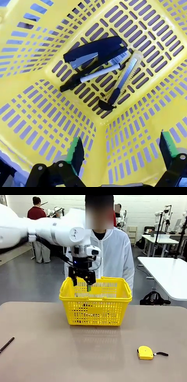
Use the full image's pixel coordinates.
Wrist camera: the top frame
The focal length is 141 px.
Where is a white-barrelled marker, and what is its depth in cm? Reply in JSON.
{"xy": [99, 72], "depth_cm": 27.2}
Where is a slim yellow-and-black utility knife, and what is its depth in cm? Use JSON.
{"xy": [122, 82], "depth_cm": 28.2}
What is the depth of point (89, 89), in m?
0.300
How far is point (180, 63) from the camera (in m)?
0.264
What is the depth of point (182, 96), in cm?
20.4
